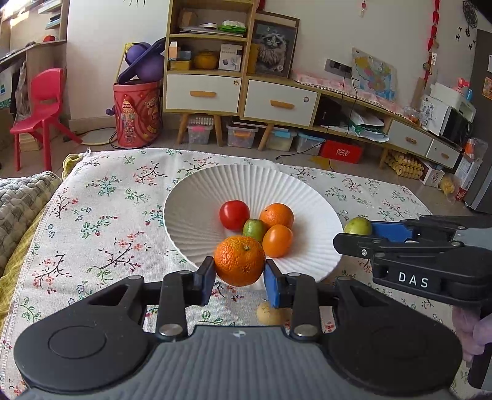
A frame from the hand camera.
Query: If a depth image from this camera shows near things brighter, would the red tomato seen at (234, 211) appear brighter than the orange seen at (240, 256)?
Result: No.
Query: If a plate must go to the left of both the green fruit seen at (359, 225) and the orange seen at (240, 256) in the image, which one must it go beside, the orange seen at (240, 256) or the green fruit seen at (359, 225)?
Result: The orange.
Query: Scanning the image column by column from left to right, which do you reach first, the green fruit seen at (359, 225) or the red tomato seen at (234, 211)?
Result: The red tomato.
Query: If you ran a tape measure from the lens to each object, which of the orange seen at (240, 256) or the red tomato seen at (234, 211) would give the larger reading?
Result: The red tomato.
